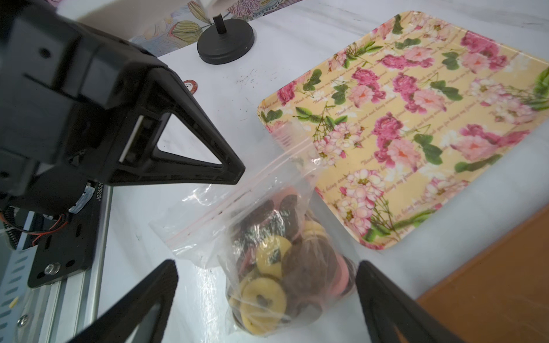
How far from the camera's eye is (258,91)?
29.7 cm

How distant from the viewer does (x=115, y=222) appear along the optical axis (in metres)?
0.235

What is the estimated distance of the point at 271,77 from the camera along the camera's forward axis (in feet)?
1.004

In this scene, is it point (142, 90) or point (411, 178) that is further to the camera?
point (411, 178)

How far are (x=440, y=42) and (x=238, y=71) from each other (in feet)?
0.985

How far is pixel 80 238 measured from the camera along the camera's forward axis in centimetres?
22.1

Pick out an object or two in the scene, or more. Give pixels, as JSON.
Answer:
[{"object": "cookies", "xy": [307, 267]}, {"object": "ziploc bag", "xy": [223, 214]}]

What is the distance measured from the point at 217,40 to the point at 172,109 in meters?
0.312

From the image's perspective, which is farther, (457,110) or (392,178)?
(457,110)

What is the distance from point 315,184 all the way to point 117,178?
6.67 inches

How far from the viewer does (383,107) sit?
0.246m

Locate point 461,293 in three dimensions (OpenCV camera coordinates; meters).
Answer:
(0.145, 0.087, 0.162)

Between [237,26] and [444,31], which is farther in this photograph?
[237,26]

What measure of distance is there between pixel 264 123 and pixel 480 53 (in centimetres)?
29.4

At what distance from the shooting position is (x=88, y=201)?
24.1 centimetres

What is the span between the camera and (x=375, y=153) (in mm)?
222

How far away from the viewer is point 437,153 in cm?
21.3

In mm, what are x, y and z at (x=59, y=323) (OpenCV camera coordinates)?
(-217, 144, 194)
